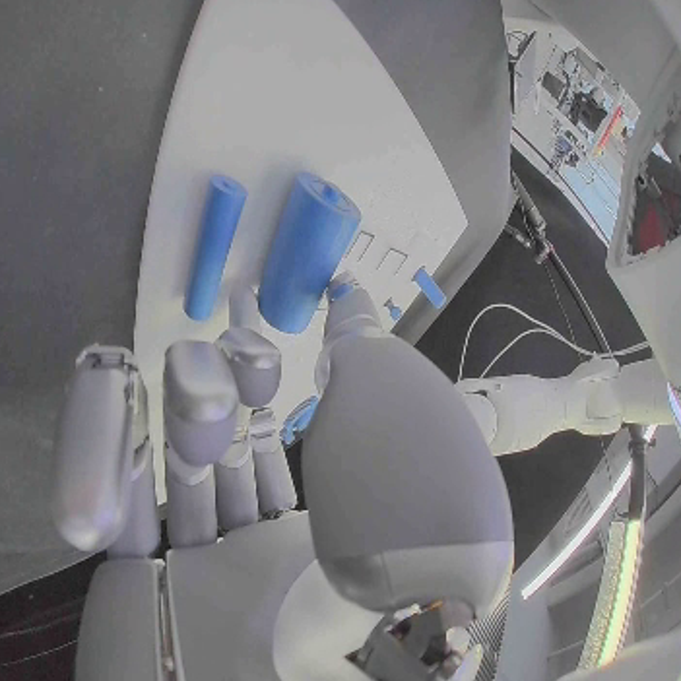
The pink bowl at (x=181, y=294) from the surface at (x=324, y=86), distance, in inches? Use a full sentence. I can't answer that: there isn't a pink bowl in the photo.
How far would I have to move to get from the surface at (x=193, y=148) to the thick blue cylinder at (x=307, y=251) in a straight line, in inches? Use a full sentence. The real-world distance between the surface at (x=193, y=148) and the thick blue cylinder at (x=307, y=251) is approximately 2.3 inches.
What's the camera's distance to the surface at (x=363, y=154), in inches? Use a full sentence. The distance between the lens and the surface at (x=363, y=154) is 5.2 inches.
